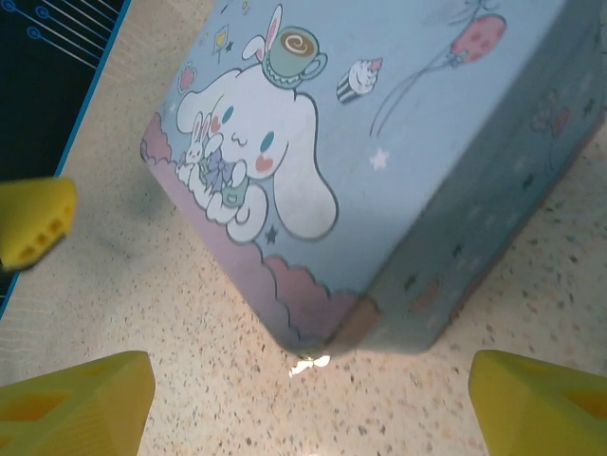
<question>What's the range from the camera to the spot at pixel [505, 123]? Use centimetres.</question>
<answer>9.2 centimetres from the camera.</answer>
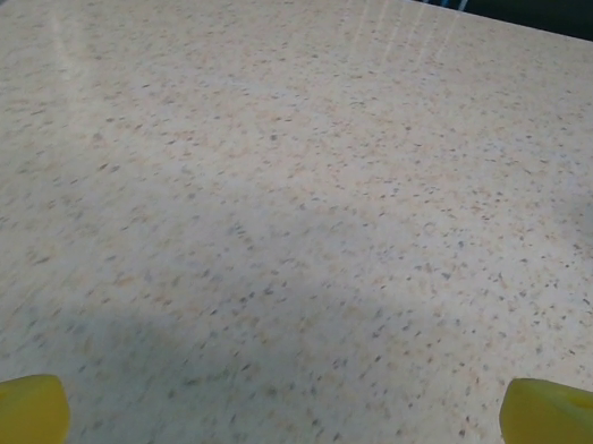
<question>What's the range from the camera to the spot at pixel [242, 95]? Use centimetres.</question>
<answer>30.0 centimetres from the camera.</answer>
